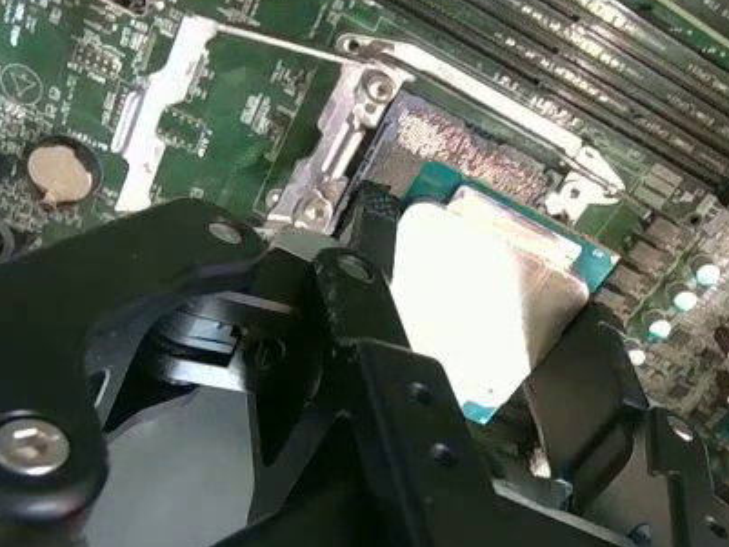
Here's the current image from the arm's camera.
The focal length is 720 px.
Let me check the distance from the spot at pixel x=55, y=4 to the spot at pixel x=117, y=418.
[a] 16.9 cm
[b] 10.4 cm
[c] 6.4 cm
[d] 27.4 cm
[a] 16.9 cm
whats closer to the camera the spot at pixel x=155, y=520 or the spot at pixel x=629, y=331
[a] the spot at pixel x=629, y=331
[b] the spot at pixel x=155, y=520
[b] the spot at pixel x=155, y=520
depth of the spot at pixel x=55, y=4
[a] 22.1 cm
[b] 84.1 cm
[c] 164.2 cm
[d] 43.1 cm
[a] 22.1 cm
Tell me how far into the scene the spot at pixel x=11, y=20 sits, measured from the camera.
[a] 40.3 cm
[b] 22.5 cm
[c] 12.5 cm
[b] 22.5 cm
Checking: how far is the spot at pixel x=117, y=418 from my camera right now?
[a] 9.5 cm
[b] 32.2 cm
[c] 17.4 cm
[a] 9.5 cm
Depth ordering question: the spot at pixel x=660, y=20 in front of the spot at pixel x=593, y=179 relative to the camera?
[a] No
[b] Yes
[b] Yes
